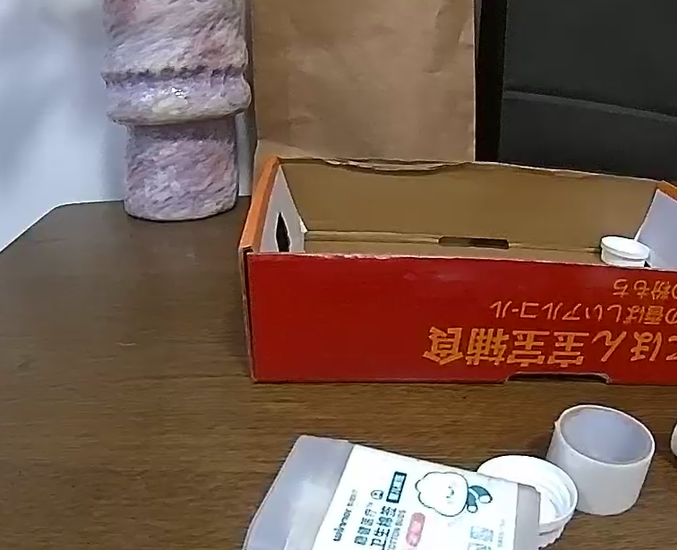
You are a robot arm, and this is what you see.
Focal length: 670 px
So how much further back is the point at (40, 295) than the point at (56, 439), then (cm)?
16.4 cm
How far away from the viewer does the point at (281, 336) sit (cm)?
32.6 cm
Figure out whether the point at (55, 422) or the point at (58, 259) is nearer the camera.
the point at (55, 422)
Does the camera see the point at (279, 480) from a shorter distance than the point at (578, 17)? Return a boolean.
true
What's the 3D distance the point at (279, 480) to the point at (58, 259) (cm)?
39.3 cm
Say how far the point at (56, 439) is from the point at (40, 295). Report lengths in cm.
19.4 cm
